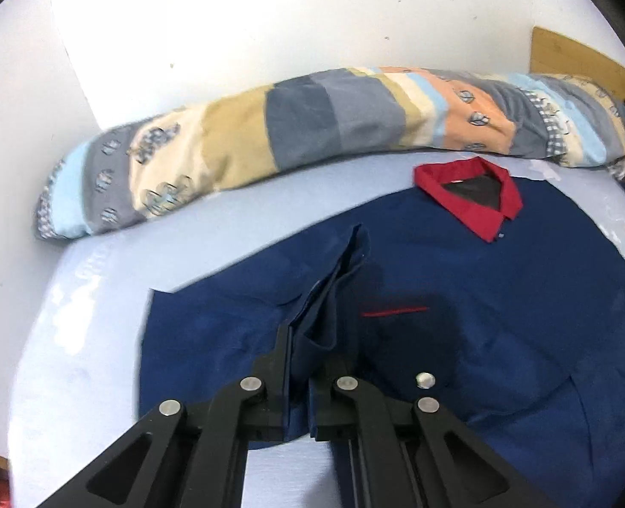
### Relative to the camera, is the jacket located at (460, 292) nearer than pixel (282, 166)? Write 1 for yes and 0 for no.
1

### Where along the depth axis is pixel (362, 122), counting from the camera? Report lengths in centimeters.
37.3

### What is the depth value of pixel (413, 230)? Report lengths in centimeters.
30.2

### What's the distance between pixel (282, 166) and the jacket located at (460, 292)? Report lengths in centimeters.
32.4

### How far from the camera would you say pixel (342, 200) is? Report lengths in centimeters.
37.4

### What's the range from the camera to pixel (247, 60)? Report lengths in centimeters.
66.0

